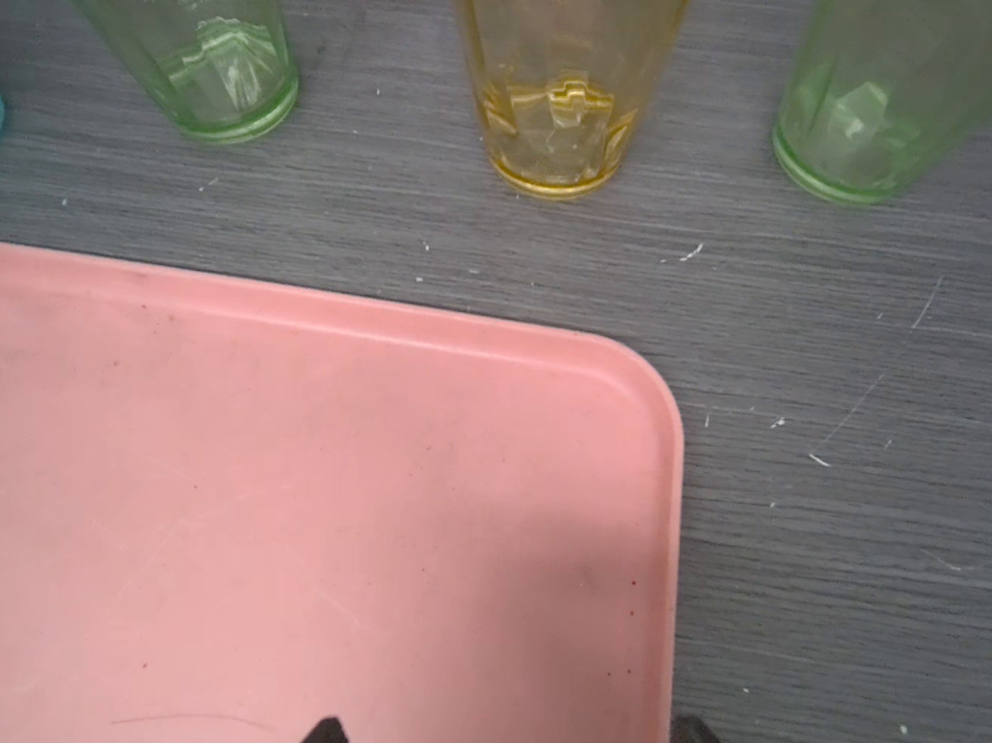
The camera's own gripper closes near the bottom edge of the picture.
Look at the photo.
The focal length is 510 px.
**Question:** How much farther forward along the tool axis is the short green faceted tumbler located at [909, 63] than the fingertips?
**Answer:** About 12.8 cm.

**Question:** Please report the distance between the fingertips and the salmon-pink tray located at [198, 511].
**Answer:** About 13.2 cm.

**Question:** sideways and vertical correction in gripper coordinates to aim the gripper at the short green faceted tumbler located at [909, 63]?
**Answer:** Shift 12.5 cm right and 11.7 cm up.

